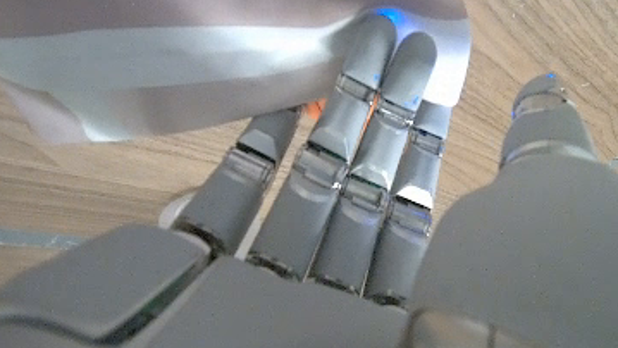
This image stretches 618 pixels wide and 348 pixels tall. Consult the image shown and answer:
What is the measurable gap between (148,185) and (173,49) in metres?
0.124

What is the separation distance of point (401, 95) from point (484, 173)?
245 mm

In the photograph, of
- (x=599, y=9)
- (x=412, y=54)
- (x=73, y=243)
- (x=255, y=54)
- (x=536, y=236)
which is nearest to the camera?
(x=536, y=236)

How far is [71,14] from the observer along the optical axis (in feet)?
0.486

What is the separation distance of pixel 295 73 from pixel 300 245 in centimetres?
7.2

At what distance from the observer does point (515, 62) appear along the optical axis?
0.230 meters

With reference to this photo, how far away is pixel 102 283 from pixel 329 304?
0.123 ft

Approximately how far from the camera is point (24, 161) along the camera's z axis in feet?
0.740

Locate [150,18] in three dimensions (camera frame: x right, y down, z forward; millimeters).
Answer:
(-55, -51, 150)

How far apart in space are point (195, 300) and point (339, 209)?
0.174 feet

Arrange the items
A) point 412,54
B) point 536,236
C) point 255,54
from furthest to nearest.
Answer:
point 255,54, point 412,54, point 536,236

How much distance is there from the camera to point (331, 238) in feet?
0.352

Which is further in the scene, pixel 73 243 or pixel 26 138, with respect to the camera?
pixel 73 243

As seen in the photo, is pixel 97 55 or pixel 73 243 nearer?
pixel 97 55

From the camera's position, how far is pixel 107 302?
0.212 feet

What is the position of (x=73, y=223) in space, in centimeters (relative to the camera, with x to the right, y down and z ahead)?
(-15.1, 3.1, 27.5)

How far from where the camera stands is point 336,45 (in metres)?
0.148

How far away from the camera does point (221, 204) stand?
0.332 feet

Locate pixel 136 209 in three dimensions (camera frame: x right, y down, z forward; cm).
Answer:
(-11.3, 2.3, 27.5)

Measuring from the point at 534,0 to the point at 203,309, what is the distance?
0.720 ft

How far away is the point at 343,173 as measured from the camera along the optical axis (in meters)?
0.113

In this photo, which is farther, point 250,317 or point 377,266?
point 377,266

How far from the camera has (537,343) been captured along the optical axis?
43 mm
